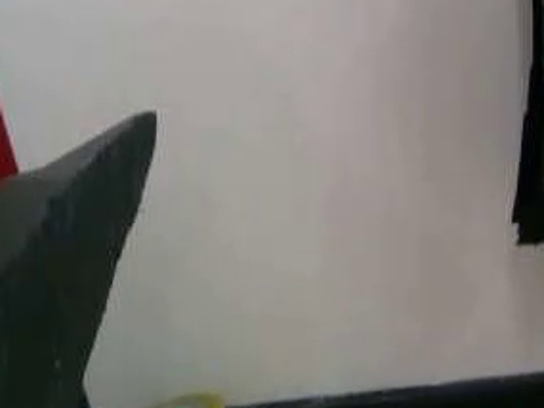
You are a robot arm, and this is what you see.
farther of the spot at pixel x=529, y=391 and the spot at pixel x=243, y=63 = spot at pixel x=529, y=391
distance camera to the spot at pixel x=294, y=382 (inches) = 25.9
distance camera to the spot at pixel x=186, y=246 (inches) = 24.1
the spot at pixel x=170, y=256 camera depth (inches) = 24.4
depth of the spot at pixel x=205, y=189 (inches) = 23.1
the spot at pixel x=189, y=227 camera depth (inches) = 23.8
